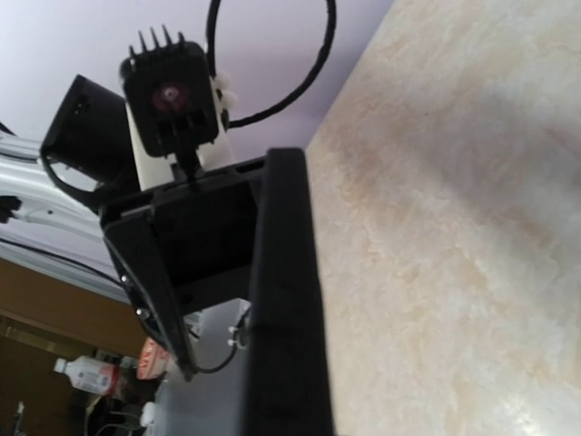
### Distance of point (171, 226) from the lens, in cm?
21.6cm from the camera.

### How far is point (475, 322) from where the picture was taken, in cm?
Estimated at 29.7cm.

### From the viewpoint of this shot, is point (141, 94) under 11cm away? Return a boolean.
false

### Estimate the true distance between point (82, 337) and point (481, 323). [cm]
Close to 167.5cm.

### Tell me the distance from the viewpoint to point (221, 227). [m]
Its depth is about 0.224m.

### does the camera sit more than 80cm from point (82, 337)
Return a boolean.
true

